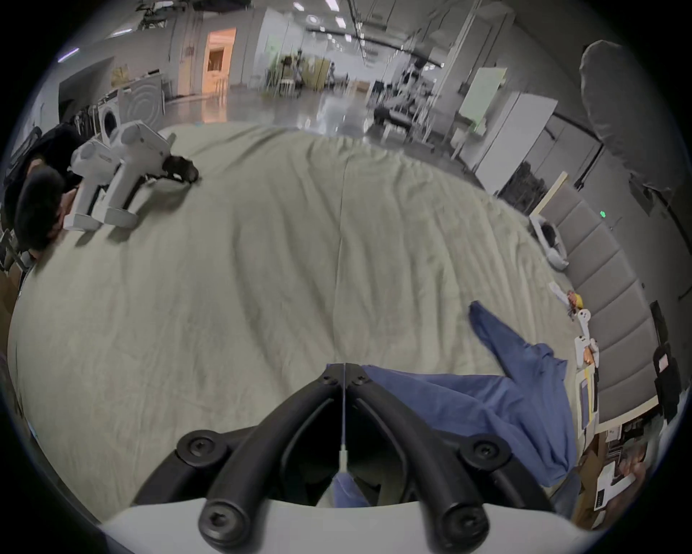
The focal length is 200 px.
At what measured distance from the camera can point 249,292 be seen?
22.1cm

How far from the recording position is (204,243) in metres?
0.242

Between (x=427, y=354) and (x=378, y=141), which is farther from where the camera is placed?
(x=378, y=141)

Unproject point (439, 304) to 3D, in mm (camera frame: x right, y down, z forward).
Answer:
(141, 39, 284)

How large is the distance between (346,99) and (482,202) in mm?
5572

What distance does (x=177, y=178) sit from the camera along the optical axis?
28.6 cm

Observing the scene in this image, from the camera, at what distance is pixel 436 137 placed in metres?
3.539

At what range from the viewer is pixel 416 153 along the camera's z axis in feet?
8.239

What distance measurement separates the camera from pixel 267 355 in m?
0.187

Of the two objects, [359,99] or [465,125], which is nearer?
[465,125]

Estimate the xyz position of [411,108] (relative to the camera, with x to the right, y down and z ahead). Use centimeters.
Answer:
(123.2, -317.1, 284.0)

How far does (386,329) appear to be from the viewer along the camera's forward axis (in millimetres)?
239

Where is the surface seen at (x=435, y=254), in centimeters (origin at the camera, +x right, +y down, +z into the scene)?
(16.5, -4.3, 35.0)

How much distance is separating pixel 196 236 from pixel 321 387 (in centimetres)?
28.6

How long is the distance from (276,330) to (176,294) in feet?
0.446

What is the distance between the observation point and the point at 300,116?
2.565 metres

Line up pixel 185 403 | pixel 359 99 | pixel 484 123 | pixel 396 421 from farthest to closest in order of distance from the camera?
pixel 359 99 > pixel 484 123 > pixel 185 403 > pixel 396 421

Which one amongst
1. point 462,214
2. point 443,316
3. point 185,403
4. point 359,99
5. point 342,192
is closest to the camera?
point 185,403

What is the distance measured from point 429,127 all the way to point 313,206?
4.289m

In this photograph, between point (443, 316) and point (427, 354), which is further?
point (443, 316)

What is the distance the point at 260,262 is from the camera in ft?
0.811

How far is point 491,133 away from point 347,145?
3391mm

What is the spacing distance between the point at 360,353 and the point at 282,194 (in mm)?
298
